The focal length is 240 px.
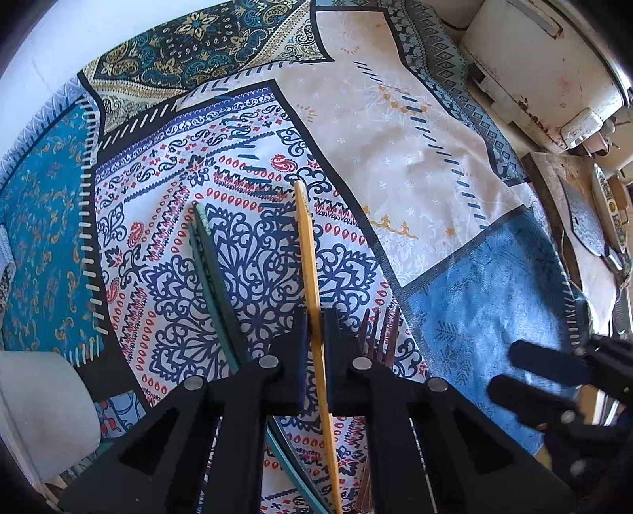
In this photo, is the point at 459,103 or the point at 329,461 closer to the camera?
the point at 329,461

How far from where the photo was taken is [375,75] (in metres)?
0.19

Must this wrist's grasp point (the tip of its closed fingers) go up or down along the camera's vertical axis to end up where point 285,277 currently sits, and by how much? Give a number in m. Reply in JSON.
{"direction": "up", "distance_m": 0.023}

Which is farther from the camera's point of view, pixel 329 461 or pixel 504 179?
pixel 504 179

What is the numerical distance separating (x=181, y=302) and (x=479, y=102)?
0.38m

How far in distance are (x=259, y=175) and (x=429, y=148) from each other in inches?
5.41

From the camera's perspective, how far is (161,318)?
4.58 inches

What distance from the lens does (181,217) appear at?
0.13m

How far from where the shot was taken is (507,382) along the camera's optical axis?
0.08 m

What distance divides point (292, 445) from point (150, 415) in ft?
0.31

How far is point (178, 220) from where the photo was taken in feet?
0.43

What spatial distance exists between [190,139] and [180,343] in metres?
0.14

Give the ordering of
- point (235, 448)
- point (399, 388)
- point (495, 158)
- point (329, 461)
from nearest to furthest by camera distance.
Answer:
point (235, 448) → point (399, 388) → point (329, 461) → point (495, 158)

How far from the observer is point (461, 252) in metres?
0.15

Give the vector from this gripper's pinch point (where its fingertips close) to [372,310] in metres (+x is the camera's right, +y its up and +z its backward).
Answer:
(0.032, 0.003, -0.003)

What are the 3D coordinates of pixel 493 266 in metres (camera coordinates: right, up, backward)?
(0.139, -0.009, -0.155)

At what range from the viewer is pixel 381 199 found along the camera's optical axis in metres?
0.15

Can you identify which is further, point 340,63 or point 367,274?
point 340,63

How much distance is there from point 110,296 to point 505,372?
0.963 ft

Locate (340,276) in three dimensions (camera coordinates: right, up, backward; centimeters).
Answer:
(1.3, -1.2, -13.3)

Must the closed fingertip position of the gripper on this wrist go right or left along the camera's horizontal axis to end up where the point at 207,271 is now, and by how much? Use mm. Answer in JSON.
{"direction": "left", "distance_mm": 61}

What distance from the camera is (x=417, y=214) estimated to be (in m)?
0.15

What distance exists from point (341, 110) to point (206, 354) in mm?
195

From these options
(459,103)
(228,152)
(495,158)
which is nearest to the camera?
(228,152)

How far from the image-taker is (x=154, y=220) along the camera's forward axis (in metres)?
0.13

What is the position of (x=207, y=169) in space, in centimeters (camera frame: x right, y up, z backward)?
(-7.1, 5.6, -14.0)

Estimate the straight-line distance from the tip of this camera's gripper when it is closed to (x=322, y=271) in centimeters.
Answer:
2.6
